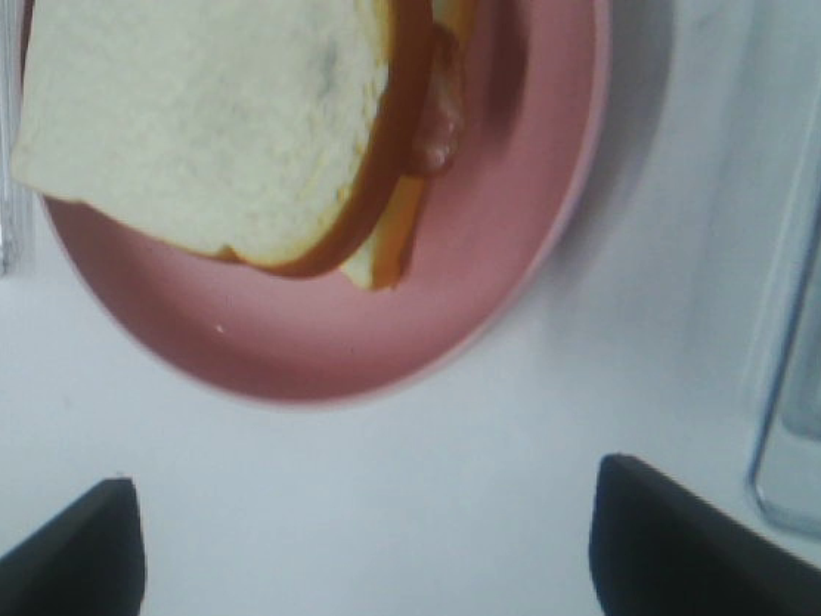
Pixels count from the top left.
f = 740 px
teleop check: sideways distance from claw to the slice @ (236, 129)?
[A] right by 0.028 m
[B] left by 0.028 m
B
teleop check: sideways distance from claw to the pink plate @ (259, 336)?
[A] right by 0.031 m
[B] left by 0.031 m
B
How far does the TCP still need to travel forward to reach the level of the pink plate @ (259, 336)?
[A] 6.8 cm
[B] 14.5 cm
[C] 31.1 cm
B
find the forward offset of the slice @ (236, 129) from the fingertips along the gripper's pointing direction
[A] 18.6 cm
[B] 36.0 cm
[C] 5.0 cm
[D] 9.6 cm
D
